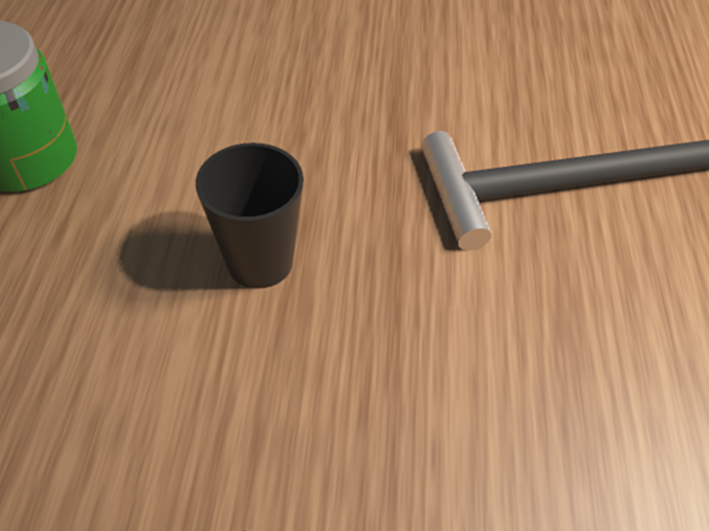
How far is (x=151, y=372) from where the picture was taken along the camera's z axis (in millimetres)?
489

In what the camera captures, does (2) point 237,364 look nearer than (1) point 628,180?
Yes

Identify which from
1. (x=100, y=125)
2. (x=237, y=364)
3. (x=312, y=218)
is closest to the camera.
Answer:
(x=237, y=364)

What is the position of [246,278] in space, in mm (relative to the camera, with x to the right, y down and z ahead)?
(-78, 9, 520)

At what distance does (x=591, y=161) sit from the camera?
1.928ft

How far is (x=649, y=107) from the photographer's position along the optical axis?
0.671 m

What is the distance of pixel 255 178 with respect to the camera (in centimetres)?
51.5

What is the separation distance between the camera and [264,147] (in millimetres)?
494

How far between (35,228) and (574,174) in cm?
43.5

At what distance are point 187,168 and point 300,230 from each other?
4.66 inches

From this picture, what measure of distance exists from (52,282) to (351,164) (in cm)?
25.4

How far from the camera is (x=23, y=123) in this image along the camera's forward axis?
532 mm

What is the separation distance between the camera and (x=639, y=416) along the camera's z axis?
18.80 inches

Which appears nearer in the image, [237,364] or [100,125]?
[237,364]

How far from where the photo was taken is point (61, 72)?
674 millimetres

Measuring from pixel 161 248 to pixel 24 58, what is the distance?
166 millimetres

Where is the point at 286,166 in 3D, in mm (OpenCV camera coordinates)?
(-47, -69, 495)

